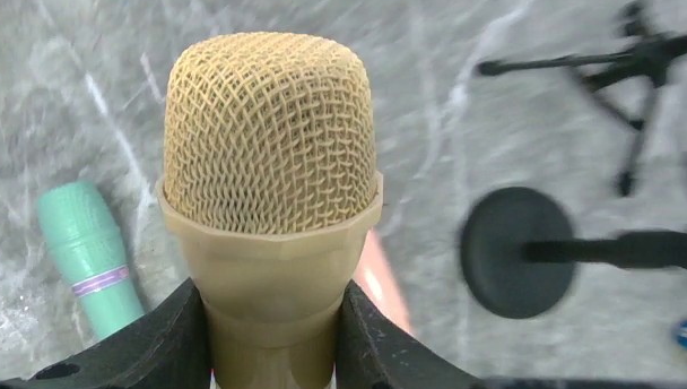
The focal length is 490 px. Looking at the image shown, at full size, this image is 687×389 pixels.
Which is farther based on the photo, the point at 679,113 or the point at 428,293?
the point at 679,113

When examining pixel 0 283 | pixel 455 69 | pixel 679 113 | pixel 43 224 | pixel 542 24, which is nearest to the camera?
pixel 43 224

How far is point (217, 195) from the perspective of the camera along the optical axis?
0.303ft

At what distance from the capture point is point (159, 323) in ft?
0.311

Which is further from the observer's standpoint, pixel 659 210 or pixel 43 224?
pixel 659 210

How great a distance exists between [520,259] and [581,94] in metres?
0.168

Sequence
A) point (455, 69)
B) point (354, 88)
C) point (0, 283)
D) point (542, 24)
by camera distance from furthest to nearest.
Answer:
point (542, 24)
point (455, 69)
point (0, 283)
point (354, 88)

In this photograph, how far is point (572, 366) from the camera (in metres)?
0.430

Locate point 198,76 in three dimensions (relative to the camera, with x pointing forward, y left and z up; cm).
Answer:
(9.0, 2.7, 2.2)

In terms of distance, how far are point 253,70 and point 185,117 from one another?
0.016 metres

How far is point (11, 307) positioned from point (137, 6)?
23.1 cm

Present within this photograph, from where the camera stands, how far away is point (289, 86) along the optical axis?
89mm

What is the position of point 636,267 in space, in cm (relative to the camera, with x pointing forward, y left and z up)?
(31.0, -17.8, -4.5)

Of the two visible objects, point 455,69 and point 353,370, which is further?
point 455,69

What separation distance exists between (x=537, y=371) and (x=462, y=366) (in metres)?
0.071

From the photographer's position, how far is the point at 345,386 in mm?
117

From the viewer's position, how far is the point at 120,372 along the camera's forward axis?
7.1 cm

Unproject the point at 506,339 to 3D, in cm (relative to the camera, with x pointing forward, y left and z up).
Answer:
(41.4, -13.6, -12.2)

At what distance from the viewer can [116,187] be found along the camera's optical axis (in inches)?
13.18

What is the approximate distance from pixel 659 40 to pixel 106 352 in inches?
16.63

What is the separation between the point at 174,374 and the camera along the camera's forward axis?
0.273 ft

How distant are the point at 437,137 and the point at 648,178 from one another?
214 mm

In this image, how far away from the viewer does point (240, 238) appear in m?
0.092
